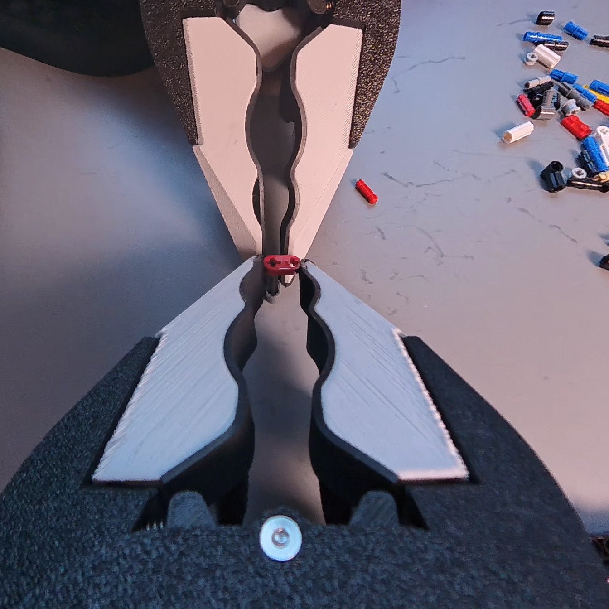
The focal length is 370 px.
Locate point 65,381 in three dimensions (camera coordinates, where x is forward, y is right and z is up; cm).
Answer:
(15.6, -10.7, -3.4)

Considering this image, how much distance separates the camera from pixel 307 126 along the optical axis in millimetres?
144

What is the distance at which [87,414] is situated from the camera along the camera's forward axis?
0.072m

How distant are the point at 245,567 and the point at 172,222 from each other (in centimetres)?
17.4

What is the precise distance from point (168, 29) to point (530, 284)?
19.3 cm

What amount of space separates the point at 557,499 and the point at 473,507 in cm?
1.5

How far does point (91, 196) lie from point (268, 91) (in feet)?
0.403

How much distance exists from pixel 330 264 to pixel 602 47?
256 mm

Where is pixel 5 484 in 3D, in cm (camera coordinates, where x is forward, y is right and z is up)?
(14.0, -12.1, -7.2)

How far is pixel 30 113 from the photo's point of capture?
0.211 meters

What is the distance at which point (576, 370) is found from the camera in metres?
0.174

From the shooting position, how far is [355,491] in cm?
7.1

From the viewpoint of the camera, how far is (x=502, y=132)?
227mm

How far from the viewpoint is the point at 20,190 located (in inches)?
7.52

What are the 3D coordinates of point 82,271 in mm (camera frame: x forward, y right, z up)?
(176, -113, 16)

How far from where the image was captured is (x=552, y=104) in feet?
0.756

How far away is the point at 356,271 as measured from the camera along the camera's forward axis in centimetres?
18.6
